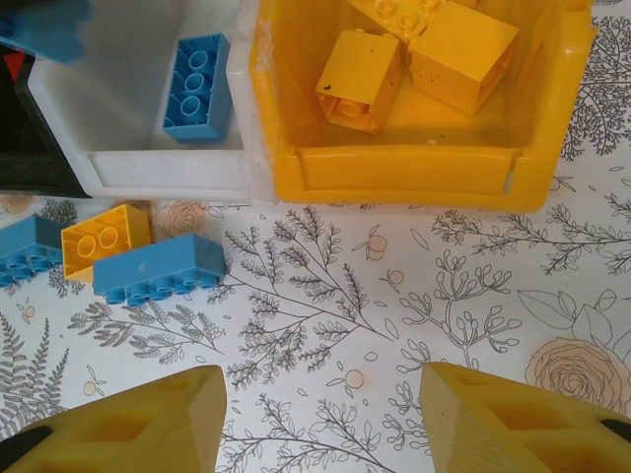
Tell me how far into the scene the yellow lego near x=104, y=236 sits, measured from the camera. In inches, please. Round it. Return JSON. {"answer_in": 9}
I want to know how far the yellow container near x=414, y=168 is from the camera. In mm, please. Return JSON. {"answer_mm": 166}
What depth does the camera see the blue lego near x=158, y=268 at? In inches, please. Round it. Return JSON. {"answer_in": 8}
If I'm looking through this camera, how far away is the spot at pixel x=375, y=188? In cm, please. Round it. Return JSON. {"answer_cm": 17}
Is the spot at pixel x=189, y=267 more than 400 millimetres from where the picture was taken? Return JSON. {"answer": false}
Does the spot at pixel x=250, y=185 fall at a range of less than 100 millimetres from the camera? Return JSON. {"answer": false}
